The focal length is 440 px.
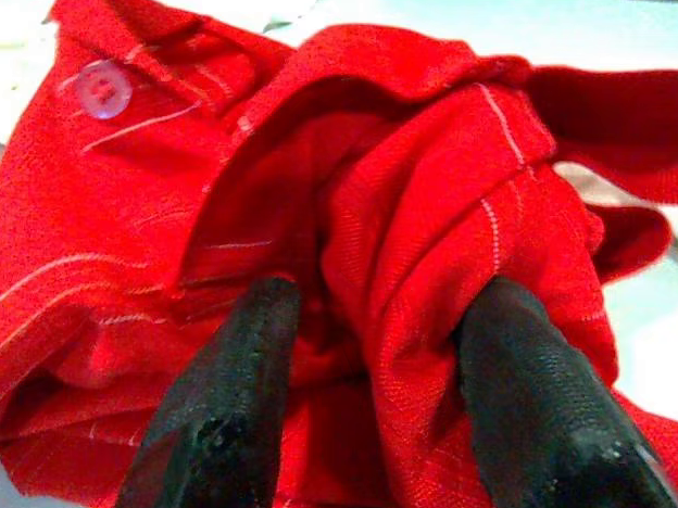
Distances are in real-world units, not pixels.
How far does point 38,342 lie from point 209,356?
0.155 feet

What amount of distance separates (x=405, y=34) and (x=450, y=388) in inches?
3.05

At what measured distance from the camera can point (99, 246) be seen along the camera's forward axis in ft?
0.331

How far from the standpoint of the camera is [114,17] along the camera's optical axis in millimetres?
103

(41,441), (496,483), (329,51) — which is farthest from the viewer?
(41,441)

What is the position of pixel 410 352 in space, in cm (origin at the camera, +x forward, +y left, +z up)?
(8.4, -1.4, -1.9)

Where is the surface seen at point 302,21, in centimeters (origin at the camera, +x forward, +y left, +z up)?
(48.8, 4.2, 26.5)

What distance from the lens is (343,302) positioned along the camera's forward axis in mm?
103

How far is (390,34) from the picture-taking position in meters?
0.096

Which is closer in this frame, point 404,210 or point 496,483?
point 496,483

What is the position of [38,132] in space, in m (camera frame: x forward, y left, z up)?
(0.111, 0.078, 0.031)

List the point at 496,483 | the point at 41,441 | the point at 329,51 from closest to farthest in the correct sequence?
the point at 496,483 < the point at 329,51 < the point at 41,441

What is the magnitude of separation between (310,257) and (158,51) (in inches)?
2.56

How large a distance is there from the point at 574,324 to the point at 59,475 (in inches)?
5.15

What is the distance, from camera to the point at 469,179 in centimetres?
8.6

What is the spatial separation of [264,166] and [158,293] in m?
0.038

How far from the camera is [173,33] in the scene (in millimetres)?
109

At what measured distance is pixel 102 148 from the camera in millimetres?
110

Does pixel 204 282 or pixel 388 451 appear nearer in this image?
pixel 388 451

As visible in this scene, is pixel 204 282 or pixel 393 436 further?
pixel 204 282

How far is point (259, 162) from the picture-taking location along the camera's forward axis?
0.098 m

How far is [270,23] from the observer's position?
46.9cm
